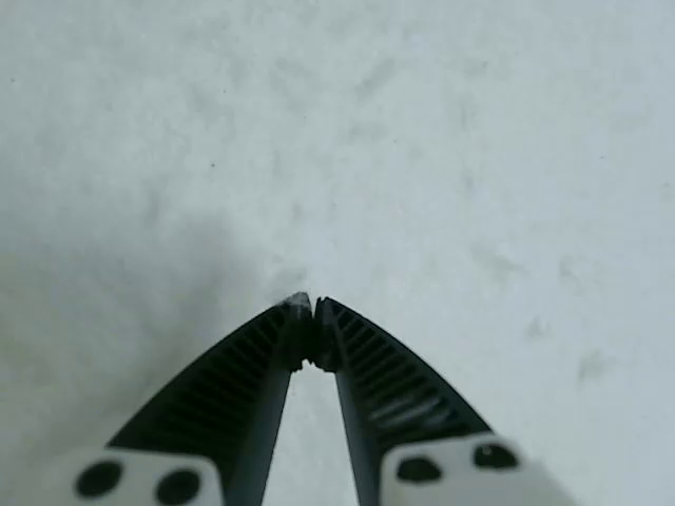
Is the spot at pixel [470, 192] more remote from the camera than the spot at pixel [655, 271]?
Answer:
No.
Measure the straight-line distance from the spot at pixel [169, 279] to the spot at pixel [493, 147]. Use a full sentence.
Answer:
Taking depth into account, the spot at pixel [169, 279] and the spot at pixel [493, 147] are 14.4 cm apart.
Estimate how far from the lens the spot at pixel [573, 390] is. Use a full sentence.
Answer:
The distance from the camera to the spot at pixel [573, 390] is 20.8 cm.
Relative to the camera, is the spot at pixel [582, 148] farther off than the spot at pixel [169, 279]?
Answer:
Yes.
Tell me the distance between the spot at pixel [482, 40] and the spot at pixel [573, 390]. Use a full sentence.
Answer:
A straight line from the spot at pixel [482, 40] to the spot at pixel [573, 390] would be 15.8 cm long.
